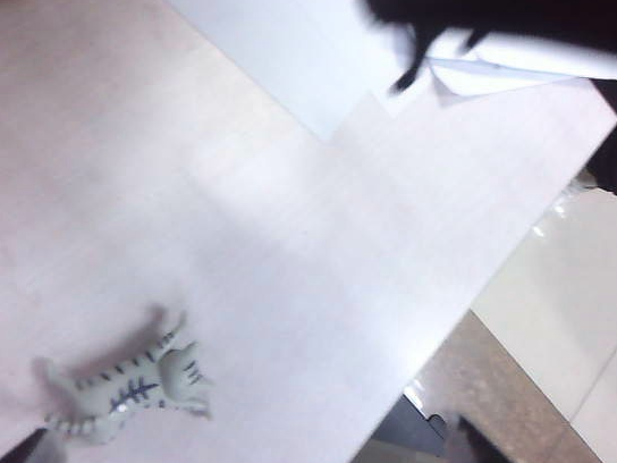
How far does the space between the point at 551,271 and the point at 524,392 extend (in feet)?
0.922

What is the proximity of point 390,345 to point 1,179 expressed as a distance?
0.570 feet

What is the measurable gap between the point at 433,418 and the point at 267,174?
806mm

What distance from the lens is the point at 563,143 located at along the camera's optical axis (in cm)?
29.3

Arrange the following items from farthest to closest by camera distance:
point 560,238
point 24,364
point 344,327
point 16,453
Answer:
point 560,238, point 344,327, point 24,364, point 16,453

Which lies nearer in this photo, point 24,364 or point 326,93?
point 24,364

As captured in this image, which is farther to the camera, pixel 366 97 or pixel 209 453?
pixel 366 97

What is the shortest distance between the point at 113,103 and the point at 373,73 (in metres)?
0.124

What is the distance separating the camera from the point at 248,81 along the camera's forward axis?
0.760 ft

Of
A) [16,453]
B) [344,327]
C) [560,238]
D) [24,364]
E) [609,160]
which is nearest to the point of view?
[16,453]

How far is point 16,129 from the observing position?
19.5 cm

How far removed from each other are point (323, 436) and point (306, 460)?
0.012 m

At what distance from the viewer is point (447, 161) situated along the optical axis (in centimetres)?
26.3

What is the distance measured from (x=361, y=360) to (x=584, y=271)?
3.903 feet

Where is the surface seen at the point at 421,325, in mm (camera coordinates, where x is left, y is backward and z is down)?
(-53, -244, 44)

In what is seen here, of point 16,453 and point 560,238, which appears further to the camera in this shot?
point 560,238

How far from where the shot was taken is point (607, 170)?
106.9 centimetres

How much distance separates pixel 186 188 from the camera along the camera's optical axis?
0.214 meters

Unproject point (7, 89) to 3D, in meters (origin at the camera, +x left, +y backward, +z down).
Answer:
(0.115, -0.196, -0.054)

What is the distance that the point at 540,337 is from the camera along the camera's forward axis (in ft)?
3.810

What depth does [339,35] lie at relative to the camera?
9.92 inches

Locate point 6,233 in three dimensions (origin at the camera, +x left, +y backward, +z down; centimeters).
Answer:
(11.1, -18.8, 0.1)

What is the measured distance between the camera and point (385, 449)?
2.475 feet
